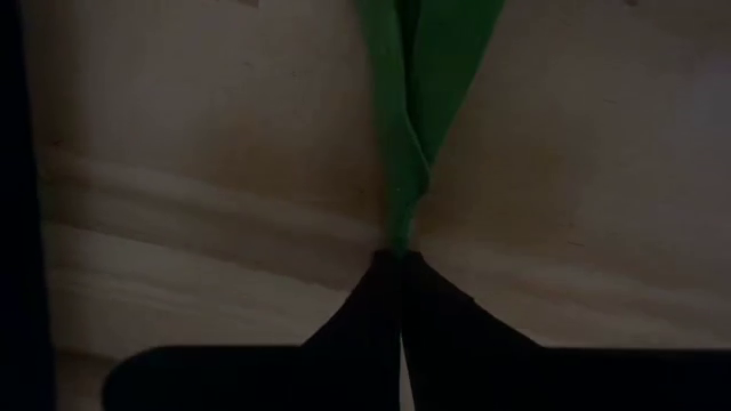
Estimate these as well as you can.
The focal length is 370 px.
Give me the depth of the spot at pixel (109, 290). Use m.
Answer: approximately 0.117 m
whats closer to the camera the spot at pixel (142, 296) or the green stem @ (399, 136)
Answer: the green stem @ (399, 136)
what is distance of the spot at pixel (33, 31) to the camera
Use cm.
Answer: approximately 9.0 cm
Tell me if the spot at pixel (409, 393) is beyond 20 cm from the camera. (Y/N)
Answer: N
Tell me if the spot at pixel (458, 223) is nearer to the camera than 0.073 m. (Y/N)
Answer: N
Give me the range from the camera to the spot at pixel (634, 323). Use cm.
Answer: approximately 11.9 cm
